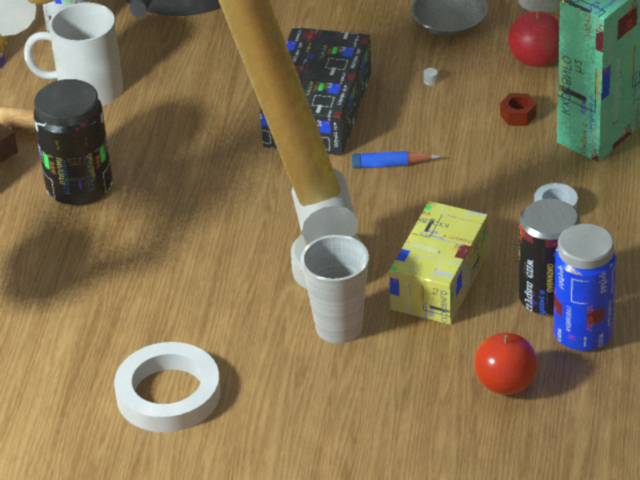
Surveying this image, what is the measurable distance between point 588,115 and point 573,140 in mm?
53

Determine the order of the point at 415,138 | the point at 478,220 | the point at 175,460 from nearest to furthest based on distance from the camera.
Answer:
the point at 175,460 < the point at 478,220 < the point at 415,138

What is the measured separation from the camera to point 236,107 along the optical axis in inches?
114.21

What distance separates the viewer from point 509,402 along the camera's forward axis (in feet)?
8.211

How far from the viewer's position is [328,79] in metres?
2.835

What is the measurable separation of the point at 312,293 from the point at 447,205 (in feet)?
0.704

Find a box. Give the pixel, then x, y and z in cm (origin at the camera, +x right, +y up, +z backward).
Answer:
(329, 81), at (1.1, 19.2, -283.2)

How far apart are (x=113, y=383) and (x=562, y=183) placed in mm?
596

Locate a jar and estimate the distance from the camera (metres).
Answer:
(72,142), 2.706 metres

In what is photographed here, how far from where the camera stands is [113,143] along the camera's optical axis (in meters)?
2.861

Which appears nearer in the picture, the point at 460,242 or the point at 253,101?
the point at 460,242

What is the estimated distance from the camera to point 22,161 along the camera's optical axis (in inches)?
111.96

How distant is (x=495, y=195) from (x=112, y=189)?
456mm

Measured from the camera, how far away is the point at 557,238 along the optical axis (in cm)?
251.7

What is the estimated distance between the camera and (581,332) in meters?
2.529

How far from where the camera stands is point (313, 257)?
8.395 ft

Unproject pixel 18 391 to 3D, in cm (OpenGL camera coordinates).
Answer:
(-32.9, -16.5, -255.2)

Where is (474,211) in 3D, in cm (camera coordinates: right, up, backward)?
(18.1, 3.3, -273.4)

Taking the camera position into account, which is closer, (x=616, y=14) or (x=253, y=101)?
(x=616, y=14)
